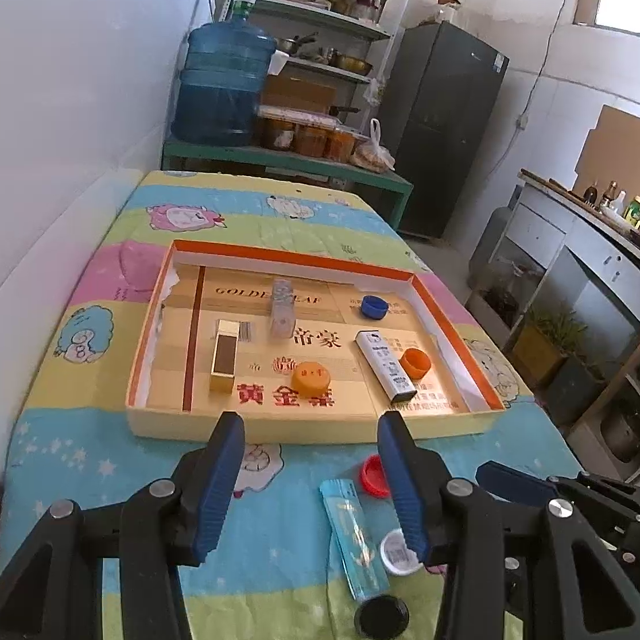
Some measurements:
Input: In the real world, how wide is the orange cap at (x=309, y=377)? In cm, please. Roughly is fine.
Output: My estimate is 3 centimeters.
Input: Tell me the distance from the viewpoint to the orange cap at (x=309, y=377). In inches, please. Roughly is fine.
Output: Its depth is about 11 inches.
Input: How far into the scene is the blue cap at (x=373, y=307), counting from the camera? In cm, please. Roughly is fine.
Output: Roughly 38 centimeters from the viewpoint.
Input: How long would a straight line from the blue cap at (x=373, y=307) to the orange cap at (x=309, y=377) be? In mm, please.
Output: Just about 138 millimeters.
